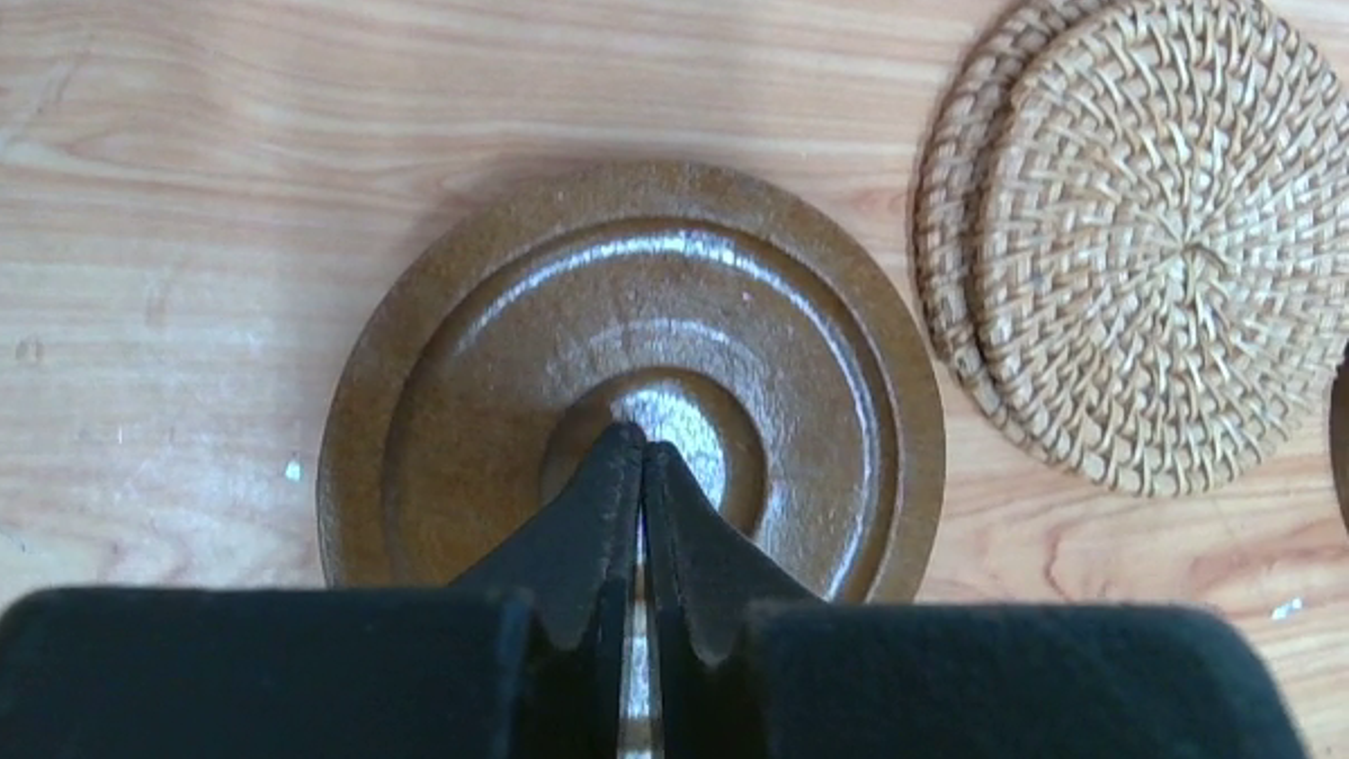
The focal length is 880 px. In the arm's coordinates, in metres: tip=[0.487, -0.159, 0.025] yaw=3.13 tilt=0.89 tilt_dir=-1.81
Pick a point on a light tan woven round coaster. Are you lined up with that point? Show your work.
Light tan woven round coaster: at (1160, 307)
Going straight down, the gripper lands at: (627, 447)
Offset right in the image ~ 0.105 m
Offset up in the image ~ 0.028 m
Image right, in the arm's axes = (cos(yaw), sin(yaw)) = (cos(3.13), sin(3.13)) = (-1.000, 0.012)
Image up, in the arm's axes = (-sin(yaw), cos(yaw)) = (-0.012, -1.000)
Move = offset right * image right + offset up * image up = 0.105 * (-1.000, 0.012) + 0.028 * (-0.012, -1.000) = (-0.105, -0.027) m
Goal = tip + move = (0.487, -0.159) + (-0.105, -0.027) = (0.382, -0.186) m
Distance to move = sqrt((-0.105)**2 + (-0.027)**2) = 0.108 m
Lined up (within 0.02 m)? 0.108 >= 0.02, so no
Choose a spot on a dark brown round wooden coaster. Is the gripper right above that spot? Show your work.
Dark brown round wooden coaster: at (681, 300)
Going straight down, the gripper lands at: (627, 447)
Offset right in the image ~ 0.006 m
Offset up in the image ~ 0.026 m
Image right, in the arm's axes = (cos(yaw), sin(yaw)) = (cos(3.13), sin(3.13)) = (-1.000, 0.012)
Image up, in the arm's axes = (-sin(yaw), cos(yaw)) = (-0.012, -1.000)
Move = offset right * image right + offset up * image up = 0.006 * (-1.000, 0.012) + 0.026 * (-0.012, -1.000) = (-0.006, -0.026) m
Goal = tip + move = (0.487, -0.159) + (-0.006, -0.026) = (0.481, -0.185) m
Distance to move = sqrt((-0.006)**2 + (-0.026)**2) = 0.027 m
Lined up (within 0.02 m)? 0.027 >= 0.02, so no
